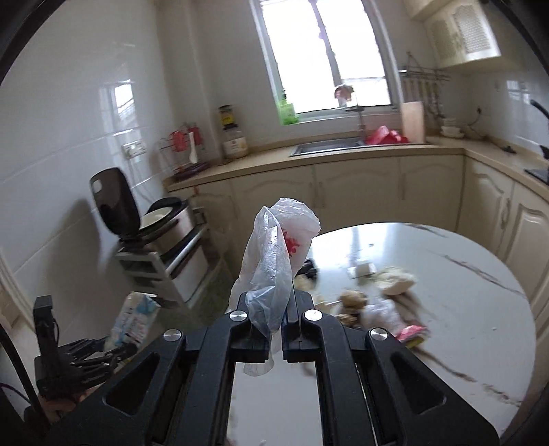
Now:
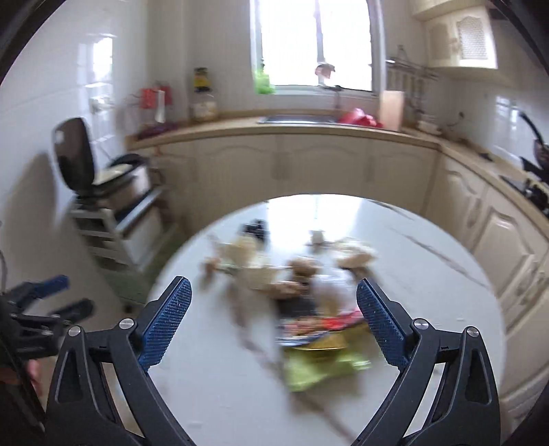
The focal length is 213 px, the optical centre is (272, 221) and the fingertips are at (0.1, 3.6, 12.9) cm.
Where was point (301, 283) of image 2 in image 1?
[350, 315]
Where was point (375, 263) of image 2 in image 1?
[415, 287]
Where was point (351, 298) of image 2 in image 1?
[397, 324]
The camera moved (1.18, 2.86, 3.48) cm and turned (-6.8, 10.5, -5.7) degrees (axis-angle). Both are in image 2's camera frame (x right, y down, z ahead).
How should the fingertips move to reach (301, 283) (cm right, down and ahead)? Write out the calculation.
Match in image 1: (350, 315)
Lens distortion: too large to triangulate
Estimated depth ≈ 26.6 cm
Right of the camera ≈ 3.7 cm
Down from the camera ≈ 8.0 cm
From the fingertips = (right, down, depth) − fingertips = (3.7, 8.0, 26.6) − (0.1, 3.6, 12.9) = (3.6, 4.4, 13.7) cm
Would the fingertips close on that exact spot? no
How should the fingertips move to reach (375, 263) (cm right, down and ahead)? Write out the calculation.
Match in image 1: (415, 287)
Lens distortion: too large to triangulate
Estimated depth ≈ 29.4 cm
Right of the camera ≈ 15.7 cm
Down from the camera ≈ 6.4 cm
From the fingertips = (right, down, depth) − fingertips = (15.7, 6.4, 29.4) − (0.1, 3.6, 12.9) = (15.6, 2.8, 16.5) cm
Would the fingertips close on that exact spot? no
